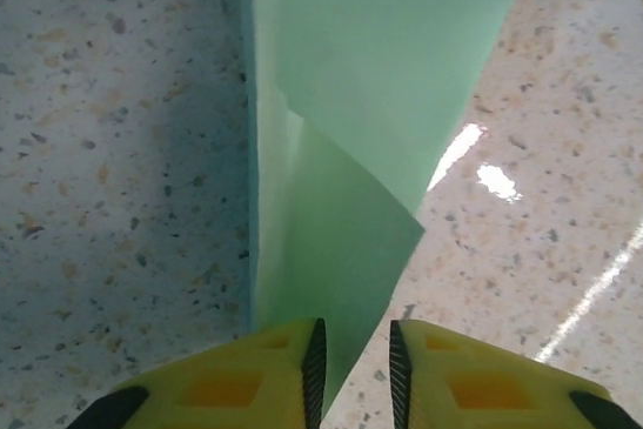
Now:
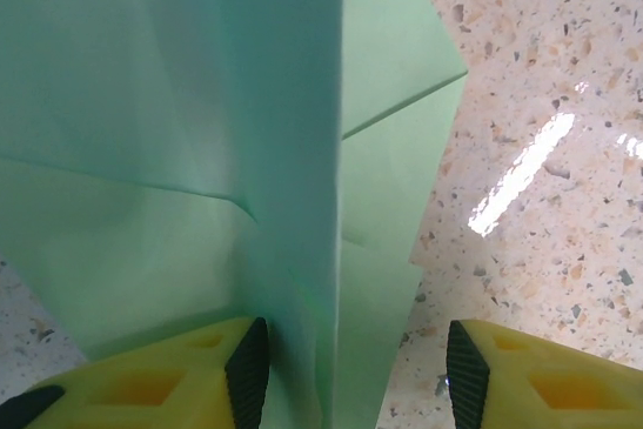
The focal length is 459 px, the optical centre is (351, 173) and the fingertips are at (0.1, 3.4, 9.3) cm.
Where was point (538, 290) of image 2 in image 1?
[492, 239]
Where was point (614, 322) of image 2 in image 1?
[541, 271]
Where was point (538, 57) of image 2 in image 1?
[515, 48]
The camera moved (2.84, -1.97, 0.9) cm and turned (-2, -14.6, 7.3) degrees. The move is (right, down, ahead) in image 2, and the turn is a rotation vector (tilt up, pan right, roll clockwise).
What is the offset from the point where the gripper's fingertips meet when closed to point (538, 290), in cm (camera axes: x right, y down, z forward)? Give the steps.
In image 1: (492, 239)
Lens distortion: small
With the camera's turn undone = (492, 239) rotated by (2, 14.6, -7.3) degrees = (641, 201)
Disparity in x = 641 - 538 = 103 px
Pixels from centre = 641 - 351 = 290 px
Depth = (focal length * move right - pixels from centre * move ahead) / disparity = (459 * 2.84 - 290 * 0.9) / 103 = (1303.56 - 261) / 103 = 1042.56 / 103 = 10.1 cm
Right of the camera = (x - centre x) * depth / focal length = (538 - 351) * 10.1 / 459 = 4.1 cm
Down from the camera = (y - centre y) * depth / focal length = (290 - 173) * 10.1 / 459 = 2.6 cm
Offset = (right, down, depth) - fingertips = (4.1, 2.6, 10.1) - (0.1, 3.4, 9.3) = (4.0, -0.8, 0.8) cm
Between the fingers? maybe
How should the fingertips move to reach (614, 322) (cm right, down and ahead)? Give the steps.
In image 1: (541, 271)
Lens distortion: small
With the camera's turn undone = (541, 271) rotated by (2, 14.6, -7.3) degrees = (708, 232)
Disparity in x = 708 - 614 = 94 px
Pixels from centre = 708 - 351 = 357 px
Depth = (focal length * move right - pixels from centre * move ahead) / disparity = (459 * 2.84 - 357 * 0.9) / 94 = (1303.56 - 321.3) / 94 = 982.26 / 94 = 10.4 cm
Right of the camera = (x - centre x) * depth / focal length = (614 - 351) * 10.4 / 459 = 6.0 cm
Down from the camera = (y - centre y) * depth / focal length = (322 - 173) * 10.4 / 459 = 3.4 cm
Offset = (right, down, depth) - fingertips = (6.0, 3.4, 10.4) - (0.1, 3.4, 9.3) = (5.9, 0.0, 1.1) cm
Between the fingers? no
